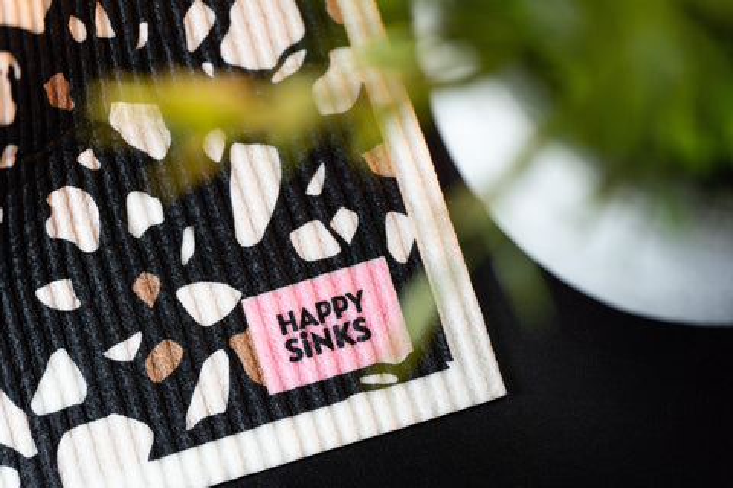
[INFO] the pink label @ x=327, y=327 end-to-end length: 3.6 cm
